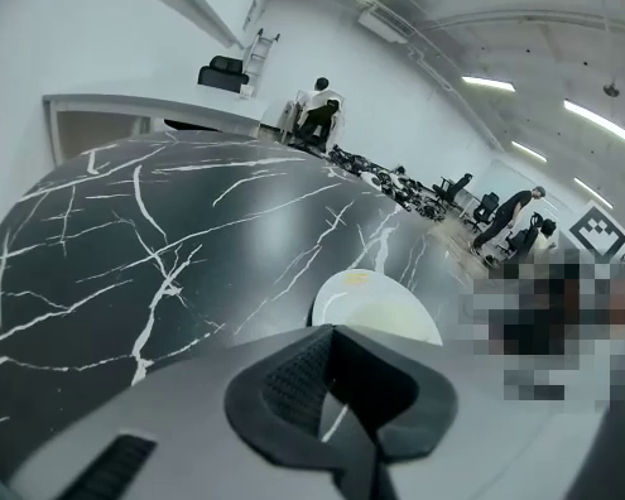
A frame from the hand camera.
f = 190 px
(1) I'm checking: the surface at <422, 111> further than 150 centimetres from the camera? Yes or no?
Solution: yes
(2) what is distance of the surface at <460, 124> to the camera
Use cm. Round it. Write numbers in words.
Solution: three hundred seventy-four centimetres
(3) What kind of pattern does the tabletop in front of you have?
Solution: It has a marble-like pattern of jagged white veins on a dark background.
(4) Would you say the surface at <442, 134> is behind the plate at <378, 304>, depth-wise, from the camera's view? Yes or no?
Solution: yes
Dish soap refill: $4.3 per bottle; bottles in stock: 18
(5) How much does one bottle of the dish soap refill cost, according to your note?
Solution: $4.3
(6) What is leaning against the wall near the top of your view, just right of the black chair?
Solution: A ladder
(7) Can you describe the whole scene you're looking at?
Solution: I'm looking across a dark table in a large, white-walled room, with my gripper at the bottom of the view and a pale round object just beyond it. Several people are in the background near black chairs and a cluttered stretch of floor, under bright ceiling lights. Part of the right side of the view is pixelated.
